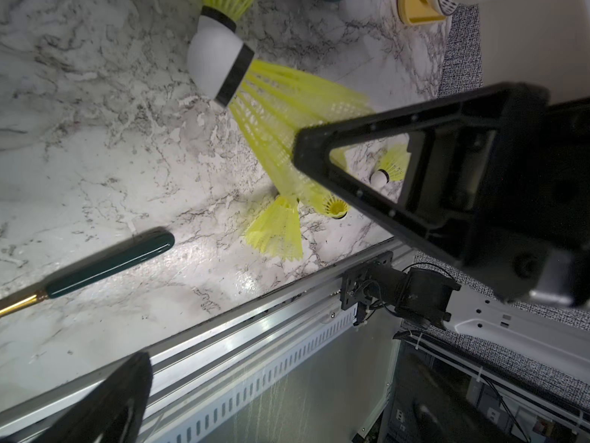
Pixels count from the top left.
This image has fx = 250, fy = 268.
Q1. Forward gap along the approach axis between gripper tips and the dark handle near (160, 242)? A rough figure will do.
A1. 11 cm

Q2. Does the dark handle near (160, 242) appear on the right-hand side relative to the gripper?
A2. no

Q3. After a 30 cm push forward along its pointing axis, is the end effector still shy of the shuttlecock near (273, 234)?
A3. no

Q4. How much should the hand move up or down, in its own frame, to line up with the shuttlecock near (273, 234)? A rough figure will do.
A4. down: 3 cm

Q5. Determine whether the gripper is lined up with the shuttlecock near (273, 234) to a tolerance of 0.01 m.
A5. no

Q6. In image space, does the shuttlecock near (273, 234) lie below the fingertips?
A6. no

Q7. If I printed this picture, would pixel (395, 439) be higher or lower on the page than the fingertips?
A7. lower

